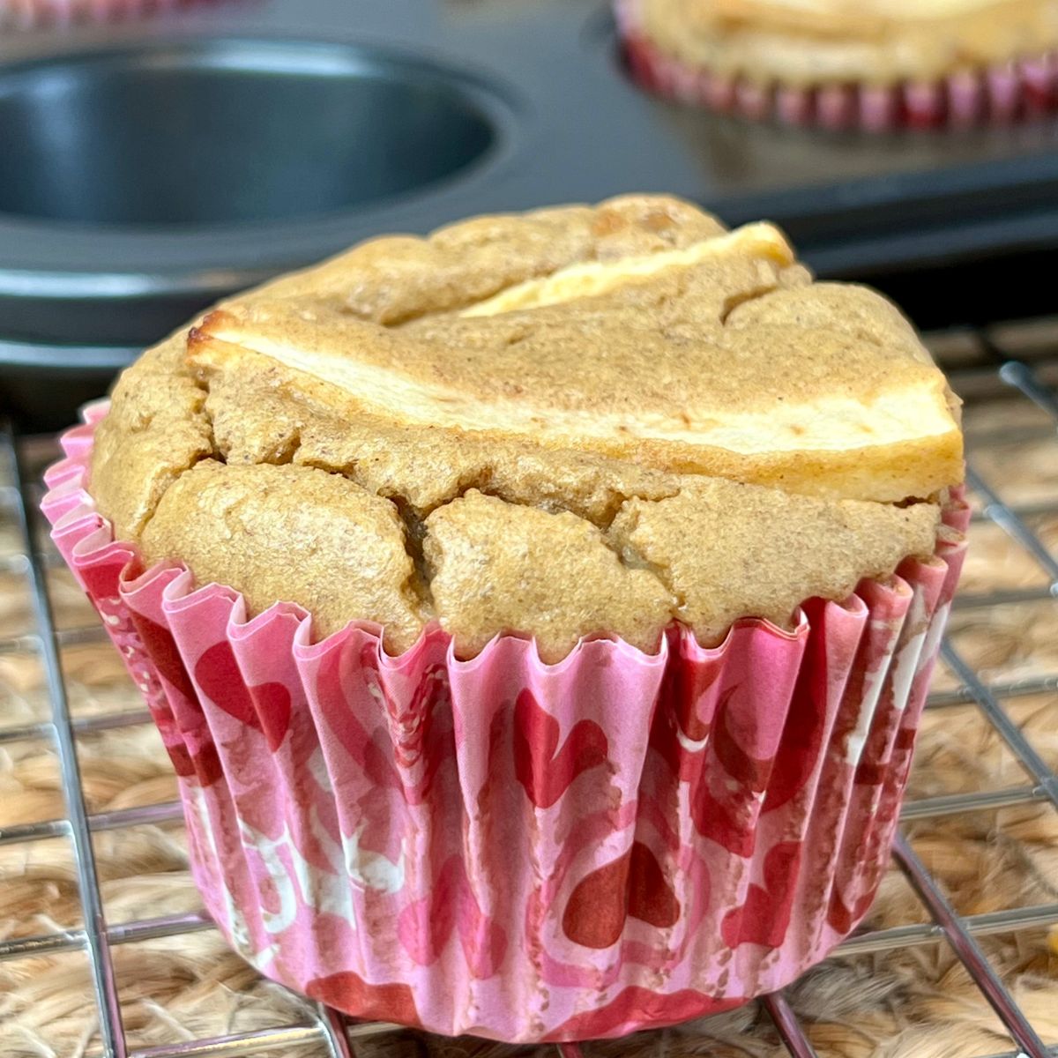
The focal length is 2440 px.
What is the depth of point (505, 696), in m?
0.181
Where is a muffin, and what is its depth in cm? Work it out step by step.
Position in the image: (532, 609)
Edges: (107, 629), (951, 591)
Size in pixels = sqrt((951 - 107)^2 + (629 - 591)^2) = 845 px
Physical size ≈ 6.6 cm
Depth = focal length * physical size / size in pixels = 2440 * 6.6 / 845 = 19.1 cm
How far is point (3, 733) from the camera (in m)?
0.229
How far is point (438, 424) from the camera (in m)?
0.189
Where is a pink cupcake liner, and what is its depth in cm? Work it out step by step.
Position in the image: (525, 793)
Edges: (175, 761), (893, 830)
Size in pixels = sqrt((893 - 175)^2 + (830 - 761)^2) = 721 px
Physical size ≈ 5.6 cm
Depth = focal length * physical size / size in pixels = 2440 * 5.6 / 721 = 19.0 cm
